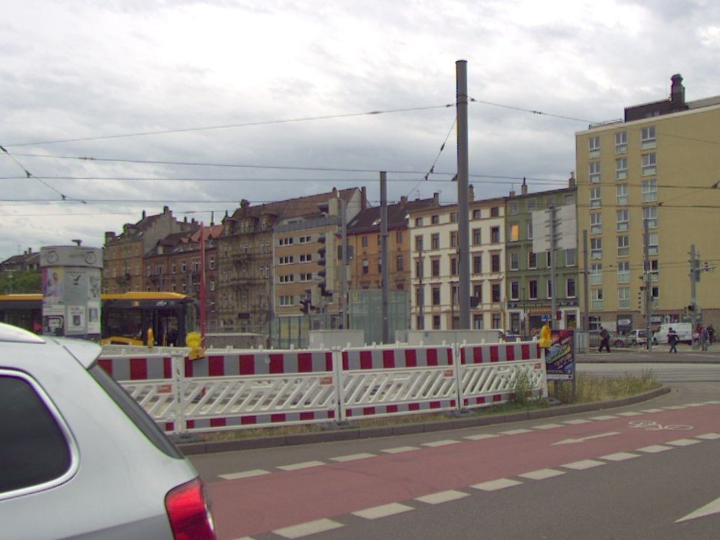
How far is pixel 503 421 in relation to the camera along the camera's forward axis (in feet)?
34.3

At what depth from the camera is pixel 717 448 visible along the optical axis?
320 inches

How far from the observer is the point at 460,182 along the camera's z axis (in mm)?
16344

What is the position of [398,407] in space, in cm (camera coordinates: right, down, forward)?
(57, 188, 1022)

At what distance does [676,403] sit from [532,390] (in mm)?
2742

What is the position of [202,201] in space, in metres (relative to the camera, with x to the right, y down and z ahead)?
(-5.52, -2.30, 26.01)

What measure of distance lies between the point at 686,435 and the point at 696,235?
234ft

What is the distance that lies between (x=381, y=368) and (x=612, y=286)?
241 ft

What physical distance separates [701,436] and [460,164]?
879 cm

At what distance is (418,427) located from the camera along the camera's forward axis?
9823 mm

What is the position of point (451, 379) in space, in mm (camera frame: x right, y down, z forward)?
(1610, 1841, 12557)

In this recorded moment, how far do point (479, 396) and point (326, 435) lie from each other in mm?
3032

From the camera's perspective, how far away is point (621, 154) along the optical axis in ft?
263

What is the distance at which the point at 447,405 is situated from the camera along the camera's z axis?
35.2 feet

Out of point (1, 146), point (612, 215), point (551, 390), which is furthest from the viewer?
point (612, 215)

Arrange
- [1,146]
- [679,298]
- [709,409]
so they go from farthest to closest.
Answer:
[679,298], [1,146], [709,409]

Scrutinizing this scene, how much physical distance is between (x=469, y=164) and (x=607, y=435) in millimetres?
8705

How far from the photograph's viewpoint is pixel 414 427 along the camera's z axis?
9.79 metres

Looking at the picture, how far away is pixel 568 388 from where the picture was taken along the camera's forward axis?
1272cm

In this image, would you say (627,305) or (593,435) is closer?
(593,435)

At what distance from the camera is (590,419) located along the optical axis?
10558 mm

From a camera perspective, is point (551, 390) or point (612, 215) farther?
point (612, 215)

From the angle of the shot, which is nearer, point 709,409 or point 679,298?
point 709,409
